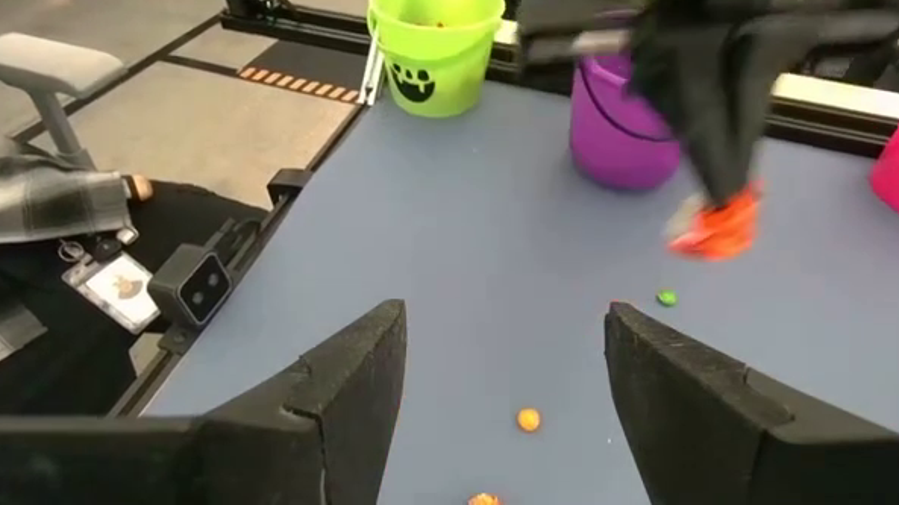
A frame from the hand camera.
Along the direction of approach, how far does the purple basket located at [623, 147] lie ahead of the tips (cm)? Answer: The purple basket located at [623, 147]: 35.7 centimetres.
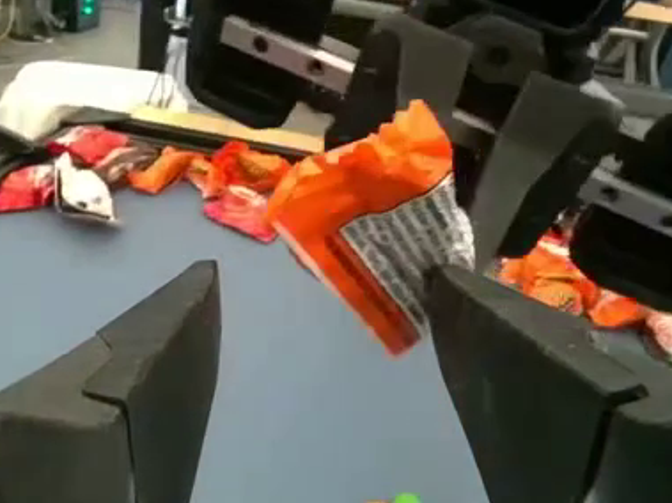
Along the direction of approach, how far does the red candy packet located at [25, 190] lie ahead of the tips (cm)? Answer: The red candy packet located at [25, 190]: 36.9 centimetres.
